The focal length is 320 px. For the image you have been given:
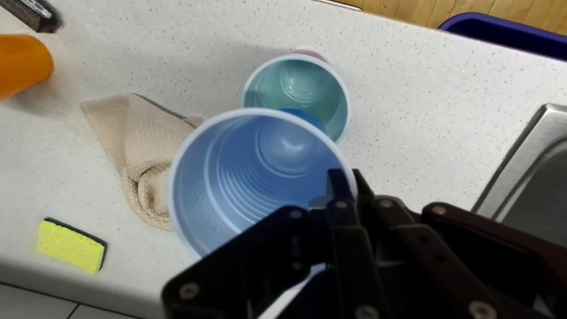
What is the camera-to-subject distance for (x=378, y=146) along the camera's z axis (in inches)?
16.07

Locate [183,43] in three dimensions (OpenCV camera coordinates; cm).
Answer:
(-12.0, -13.6, 38.1)

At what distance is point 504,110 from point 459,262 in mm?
354

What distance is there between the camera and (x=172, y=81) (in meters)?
0.405

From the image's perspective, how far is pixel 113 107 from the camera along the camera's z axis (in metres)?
0.430

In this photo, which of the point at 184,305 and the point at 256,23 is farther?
the point at 256,23

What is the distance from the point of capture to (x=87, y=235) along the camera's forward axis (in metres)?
0.561

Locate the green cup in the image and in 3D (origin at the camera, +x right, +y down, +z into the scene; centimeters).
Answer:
[297, 88], at (1.3, -8.2, 37.6)

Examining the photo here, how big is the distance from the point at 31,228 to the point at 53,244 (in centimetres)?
4.9

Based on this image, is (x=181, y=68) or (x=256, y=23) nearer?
(x=256, y=23)

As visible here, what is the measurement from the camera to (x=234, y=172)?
221 millimetres

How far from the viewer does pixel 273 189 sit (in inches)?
9.49

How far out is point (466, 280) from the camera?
0.077 meters

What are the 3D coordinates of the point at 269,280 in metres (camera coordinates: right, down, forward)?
(-0.006, 0.042, 0.113)

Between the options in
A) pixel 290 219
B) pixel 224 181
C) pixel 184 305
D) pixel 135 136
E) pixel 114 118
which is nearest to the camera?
pixel 184 305

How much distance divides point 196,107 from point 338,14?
0.205 m

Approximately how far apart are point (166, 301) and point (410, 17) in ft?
3.856

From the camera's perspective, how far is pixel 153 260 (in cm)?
56.7
